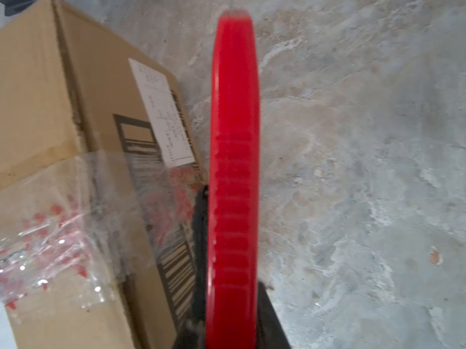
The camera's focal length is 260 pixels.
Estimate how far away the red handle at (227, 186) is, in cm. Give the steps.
Actual span: about 1.1 cm
Opposite edges: (209, 186), (258, 187)
Span in the image = sqrt((258 - 209)^2 + (187 - 186)^2) = 49 px
Depth = focal length * actual span / span in the image = 260 * 1.1 / 49 = 5.8 cm
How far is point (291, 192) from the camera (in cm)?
20.8
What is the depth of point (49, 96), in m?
0.113
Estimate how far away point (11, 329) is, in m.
0.115
